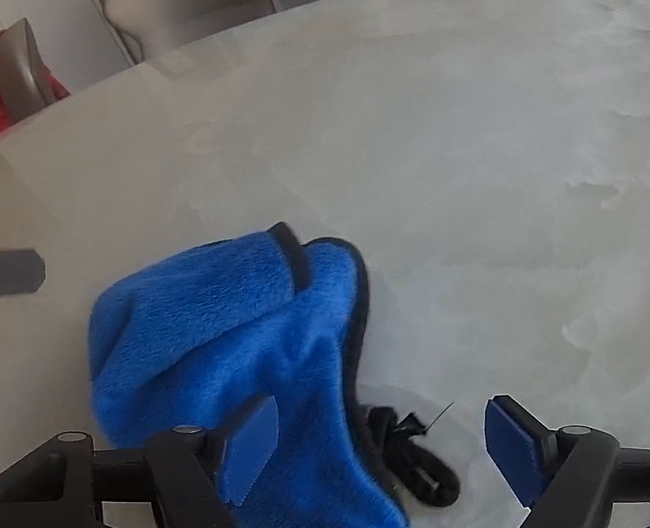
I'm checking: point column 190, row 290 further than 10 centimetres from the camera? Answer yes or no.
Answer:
yes
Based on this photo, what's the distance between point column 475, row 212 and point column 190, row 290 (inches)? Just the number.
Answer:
6.5
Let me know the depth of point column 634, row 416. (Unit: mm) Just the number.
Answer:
185
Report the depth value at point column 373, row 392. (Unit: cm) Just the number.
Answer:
23.9
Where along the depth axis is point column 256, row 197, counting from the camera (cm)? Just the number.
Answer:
37.0
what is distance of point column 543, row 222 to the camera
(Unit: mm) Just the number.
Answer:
268
